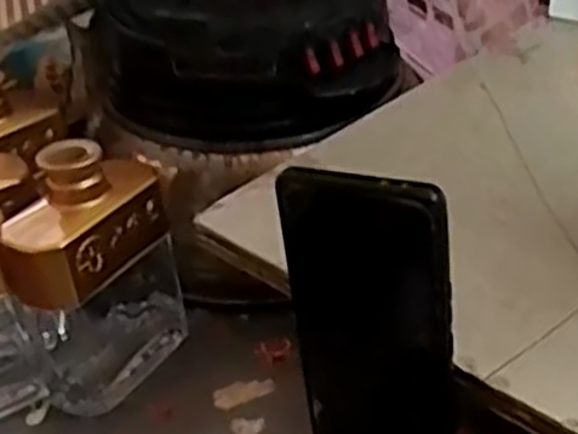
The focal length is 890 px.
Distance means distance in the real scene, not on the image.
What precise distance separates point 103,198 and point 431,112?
216 millimetres

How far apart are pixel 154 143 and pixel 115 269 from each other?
123 millimetres

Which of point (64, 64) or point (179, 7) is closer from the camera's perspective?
point (179, 7)

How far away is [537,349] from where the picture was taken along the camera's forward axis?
0.398m

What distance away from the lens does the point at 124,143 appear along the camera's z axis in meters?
0.669

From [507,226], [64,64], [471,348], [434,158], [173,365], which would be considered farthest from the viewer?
[64,64]

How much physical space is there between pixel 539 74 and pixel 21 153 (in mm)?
366

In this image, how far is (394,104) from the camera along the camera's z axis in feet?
1.997

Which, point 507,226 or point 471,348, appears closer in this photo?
point 471,348

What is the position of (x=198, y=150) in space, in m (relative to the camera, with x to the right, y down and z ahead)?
(-0.064, -0.046, 0.645)

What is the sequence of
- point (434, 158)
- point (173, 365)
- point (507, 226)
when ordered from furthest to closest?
point (173, 365)
point (434, 158)
point (507, 226)

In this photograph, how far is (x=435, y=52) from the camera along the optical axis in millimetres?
859

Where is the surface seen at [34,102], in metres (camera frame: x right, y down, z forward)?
(-0.184, -0.082, 0.671)

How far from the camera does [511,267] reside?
449 millimetres

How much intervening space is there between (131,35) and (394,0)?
1.081 ft

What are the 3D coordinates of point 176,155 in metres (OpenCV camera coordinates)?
(-0.080, -0.043, 0.654)

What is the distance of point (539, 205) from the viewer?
492 millimetres

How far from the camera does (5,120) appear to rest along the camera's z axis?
2.124 feet

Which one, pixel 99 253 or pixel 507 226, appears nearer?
pixel 507 226

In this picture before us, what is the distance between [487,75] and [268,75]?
6.06 inches

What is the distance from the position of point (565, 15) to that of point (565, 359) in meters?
0.395

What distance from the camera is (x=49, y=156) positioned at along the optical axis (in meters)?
0.548

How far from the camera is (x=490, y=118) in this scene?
577 mm
